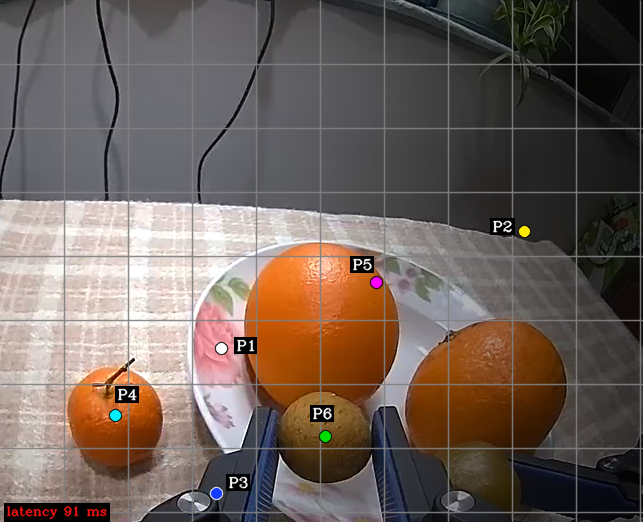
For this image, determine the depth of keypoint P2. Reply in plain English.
The scene depth at keypoint P2 is 73.9 cm.
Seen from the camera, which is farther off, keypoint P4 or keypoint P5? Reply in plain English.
Of the two, keypoint P4 and keypoint P5, the farther is keypoint P5.
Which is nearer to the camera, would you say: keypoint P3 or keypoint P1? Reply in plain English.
Looking at keypoint P3 and keypoint P1, what sits nearer the lens is keypoint P3.
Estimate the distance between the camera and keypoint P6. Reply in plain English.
The depth of keypoint P6 is 10.5 cm.
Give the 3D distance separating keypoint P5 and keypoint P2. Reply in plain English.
The direct distance between keypoint P5 and keypoint P2 works out to 66.5 cm.
